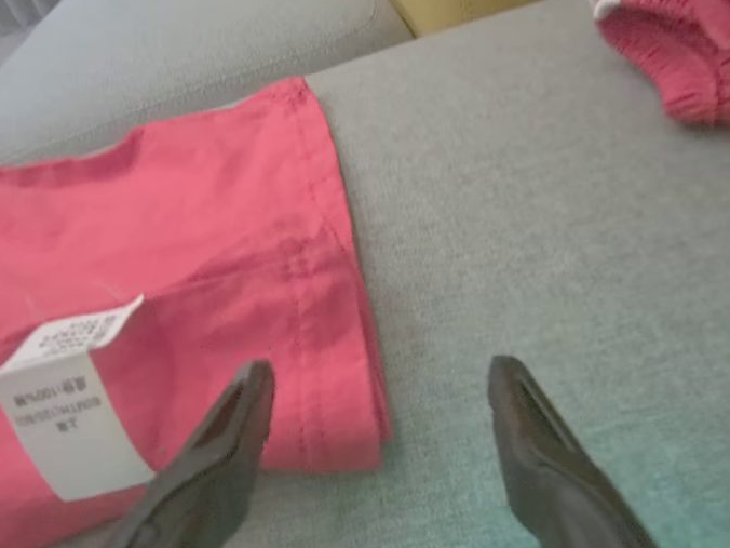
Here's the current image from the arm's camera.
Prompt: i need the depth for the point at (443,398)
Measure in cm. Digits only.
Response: 13.8

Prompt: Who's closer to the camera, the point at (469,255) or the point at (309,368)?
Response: point at (309,368)

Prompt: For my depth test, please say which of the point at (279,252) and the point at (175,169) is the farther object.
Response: point at (175,169)

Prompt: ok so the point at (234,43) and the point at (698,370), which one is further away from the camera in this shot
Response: point at (234,43)

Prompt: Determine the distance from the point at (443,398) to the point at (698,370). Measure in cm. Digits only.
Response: 6.3

